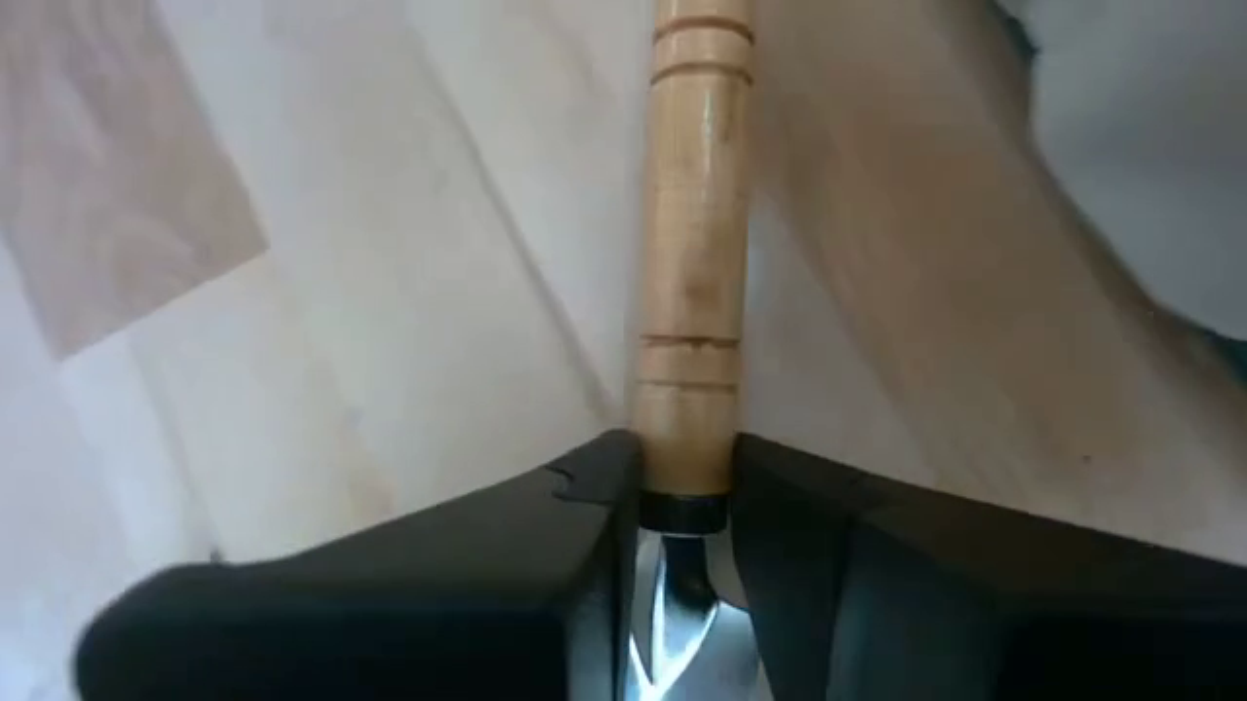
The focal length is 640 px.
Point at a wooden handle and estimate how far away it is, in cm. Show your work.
Pixel: (704, 36)
Opposite edges: (645, 245), (745, 249)
Size in pixels = √((745 − 645)² + (249 − 245)²) = 100 px
True size ≈ 1.6 cm
Distance = focal length × true size ÷ size in pixels = 640 × 1.6 ÷ 100 = 10.2 cm
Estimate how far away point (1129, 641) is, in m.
0.035
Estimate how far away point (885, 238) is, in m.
0.113
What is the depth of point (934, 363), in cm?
11.0
